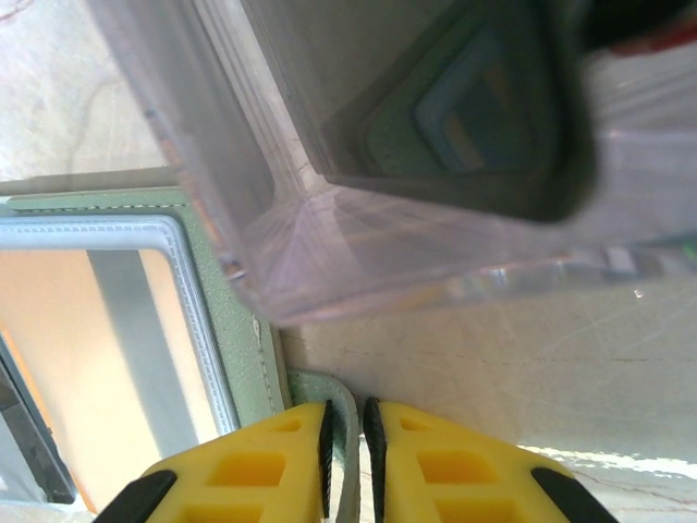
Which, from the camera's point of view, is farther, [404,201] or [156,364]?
[156,364]

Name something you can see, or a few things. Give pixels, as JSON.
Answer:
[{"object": "clear plastic box", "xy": [414, 163]}]

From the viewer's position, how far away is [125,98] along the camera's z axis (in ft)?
0.258

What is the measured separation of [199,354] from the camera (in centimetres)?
9.1

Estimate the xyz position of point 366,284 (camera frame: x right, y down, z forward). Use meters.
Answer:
(0.004, 0.004, 0.079)

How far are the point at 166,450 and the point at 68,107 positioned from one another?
0.272 feet

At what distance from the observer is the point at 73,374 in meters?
0.105

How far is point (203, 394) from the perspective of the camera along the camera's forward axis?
3.79 inches

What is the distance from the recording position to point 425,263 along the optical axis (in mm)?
74

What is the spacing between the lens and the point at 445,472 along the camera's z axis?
7.1cm

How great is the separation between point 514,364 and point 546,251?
23mm

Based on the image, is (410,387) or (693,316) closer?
(693,316)

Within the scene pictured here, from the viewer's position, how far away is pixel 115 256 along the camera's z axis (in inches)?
3.43

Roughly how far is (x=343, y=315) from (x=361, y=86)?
0.135 feet

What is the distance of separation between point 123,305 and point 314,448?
0.171 feet

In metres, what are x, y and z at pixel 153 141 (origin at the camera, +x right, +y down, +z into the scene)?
(-0.036, -0.023, 0.081)

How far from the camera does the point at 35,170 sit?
0.092 m

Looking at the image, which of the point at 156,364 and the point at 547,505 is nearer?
the point at 547,505
